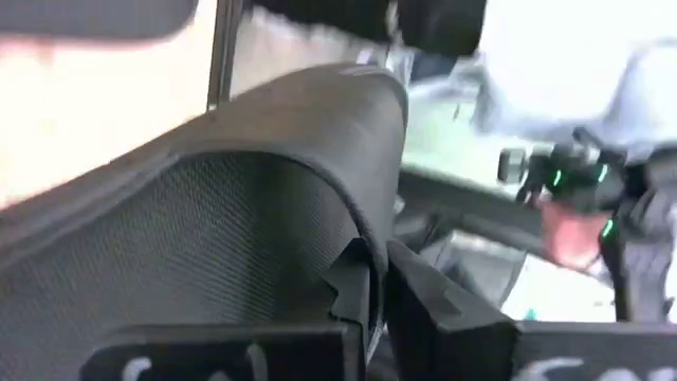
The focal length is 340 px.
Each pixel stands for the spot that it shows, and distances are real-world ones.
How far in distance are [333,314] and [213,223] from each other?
6.4 centimetres

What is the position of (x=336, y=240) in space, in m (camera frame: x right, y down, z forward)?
(-0.002, 0.020, 0.140)

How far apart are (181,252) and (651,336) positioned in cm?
10.8

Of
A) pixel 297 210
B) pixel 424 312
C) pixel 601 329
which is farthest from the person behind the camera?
pixel 297 210

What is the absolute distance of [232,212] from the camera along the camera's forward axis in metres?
0.112

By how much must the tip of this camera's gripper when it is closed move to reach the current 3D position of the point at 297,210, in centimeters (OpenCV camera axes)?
(-2.7, -1.3, 2.0)

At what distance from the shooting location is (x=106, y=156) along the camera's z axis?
15.2 cm

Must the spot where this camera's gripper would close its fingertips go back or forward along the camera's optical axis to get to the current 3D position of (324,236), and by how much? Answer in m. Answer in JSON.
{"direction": "forward", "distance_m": 0.028}

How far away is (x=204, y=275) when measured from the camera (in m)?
0.113

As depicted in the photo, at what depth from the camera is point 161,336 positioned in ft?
0.113

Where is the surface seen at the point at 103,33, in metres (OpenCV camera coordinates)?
(-0.089, -0.059, 0.126)

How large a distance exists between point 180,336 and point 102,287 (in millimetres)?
77

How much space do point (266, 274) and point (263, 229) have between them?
0.017 meters

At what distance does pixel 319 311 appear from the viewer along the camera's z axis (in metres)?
0.062

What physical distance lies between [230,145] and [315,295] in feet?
0.126

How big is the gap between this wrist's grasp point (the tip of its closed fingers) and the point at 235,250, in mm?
47

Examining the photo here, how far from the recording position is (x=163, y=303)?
10.8 cm

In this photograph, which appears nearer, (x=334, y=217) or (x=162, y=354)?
(x=162, y=354)

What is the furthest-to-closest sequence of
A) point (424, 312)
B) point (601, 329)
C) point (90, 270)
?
point (90, 270) → point (424, 312) → point (601, 329)

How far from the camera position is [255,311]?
0.124 metres

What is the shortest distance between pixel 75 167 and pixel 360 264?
135mm

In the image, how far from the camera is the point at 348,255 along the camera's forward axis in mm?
91

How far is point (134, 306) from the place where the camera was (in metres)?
0.102

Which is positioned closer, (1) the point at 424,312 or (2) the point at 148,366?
(2) the point at 148,366

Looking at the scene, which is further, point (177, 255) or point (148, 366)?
point (177, 255)

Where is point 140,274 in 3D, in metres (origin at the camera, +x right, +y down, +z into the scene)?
(-0.059, 0.024, 0.100)
